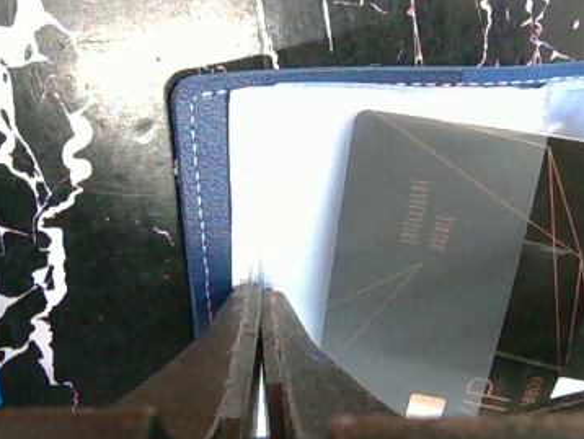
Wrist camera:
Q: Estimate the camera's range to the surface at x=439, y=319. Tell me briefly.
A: Maybe 5.9 in.
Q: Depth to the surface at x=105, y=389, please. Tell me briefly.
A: Approximately 5.7 in.
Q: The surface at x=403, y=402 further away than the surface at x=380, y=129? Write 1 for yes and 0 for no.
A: 1
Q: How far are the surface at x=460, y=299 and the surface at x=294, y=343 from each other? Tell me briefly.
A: Looks like 2.1 in.
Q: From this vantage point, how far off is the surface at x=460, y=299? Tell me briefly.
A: 5.7 in or so.
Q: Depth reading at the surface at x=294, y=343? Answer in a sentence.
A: The depth is 4.2 in.
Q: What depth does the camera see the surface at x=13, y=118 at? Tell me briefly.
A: About 4.4 in.
